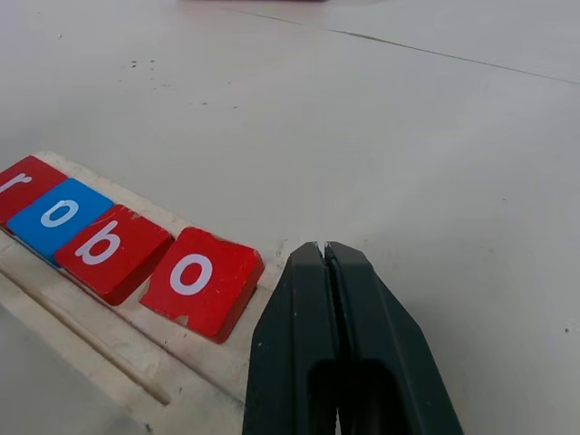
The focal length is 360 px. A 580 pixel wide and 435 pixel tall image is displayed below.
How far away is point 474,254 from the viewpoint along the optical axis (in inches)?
4.82

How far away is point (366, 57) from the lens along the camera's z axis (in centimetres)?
21.6

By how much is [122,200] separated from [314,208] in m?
0.082

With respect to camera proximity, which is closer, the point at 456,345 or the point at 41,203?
the point at 456,345

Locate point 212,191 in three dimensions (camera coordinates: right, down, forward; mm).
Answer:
(-31, -11, 154)

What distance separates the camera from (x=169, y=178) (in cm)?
16.1

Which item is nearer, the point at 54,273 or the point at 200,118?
the point at 54,273

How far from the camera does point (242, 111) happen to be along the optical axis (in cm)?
19.1

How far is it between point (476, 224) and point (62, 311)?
0.489 feet

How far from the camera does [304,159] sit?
0.162m

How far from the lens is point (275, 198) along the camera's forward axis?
0.485 feet

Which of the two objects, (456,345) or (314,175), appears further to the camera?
(314,175)

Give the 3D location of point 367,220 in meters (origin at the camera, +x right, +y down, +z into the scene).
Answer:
(0.031, 0.001, 0.136)

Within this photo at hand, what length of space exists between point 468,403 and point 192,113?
0.176 m

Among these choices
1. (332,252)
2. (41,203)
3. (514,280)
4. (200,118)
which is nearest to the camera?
(332,252)

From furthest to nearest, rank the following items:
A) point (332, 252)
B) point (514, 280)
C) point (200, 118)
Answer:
1. point (200, 118)
2. point (514, 280)
3. point (332, 252)

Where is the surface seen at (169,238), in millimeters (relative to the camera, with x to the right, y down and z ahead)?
(-43, 8, 131)

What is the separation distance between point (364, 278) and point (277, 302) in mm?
19

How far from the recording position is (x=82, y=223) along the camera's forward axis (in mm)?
137

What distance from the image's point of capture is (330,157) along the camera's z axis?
0.161 meters

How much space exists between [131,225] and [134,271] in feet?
0.071

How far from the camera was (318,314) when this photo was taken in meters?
0.067

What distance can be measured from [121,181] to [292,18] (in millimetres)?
184
